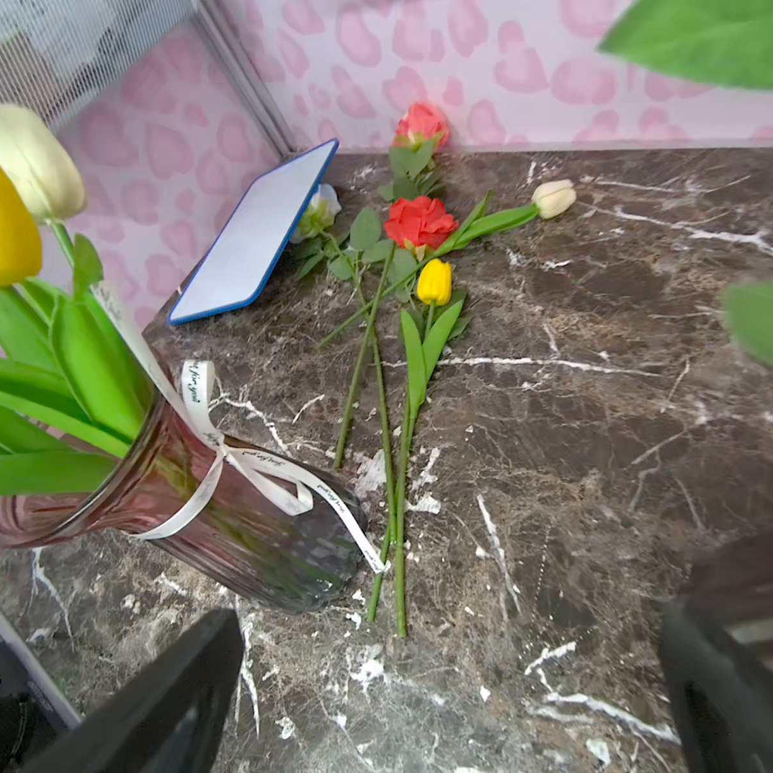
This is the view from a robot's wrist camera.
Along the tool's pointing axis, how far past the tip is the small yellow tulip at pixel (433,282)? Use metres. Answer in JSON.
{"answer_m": 0.382}
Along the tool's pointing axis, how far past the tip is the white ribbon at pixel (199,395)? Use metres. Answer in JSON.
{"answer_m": 0.115}
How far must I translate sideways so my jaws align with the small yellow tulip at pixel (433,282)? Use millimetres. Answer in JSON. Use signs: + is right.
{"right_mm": -12}
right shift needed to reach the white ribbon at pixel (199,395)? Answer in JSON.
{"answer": false}
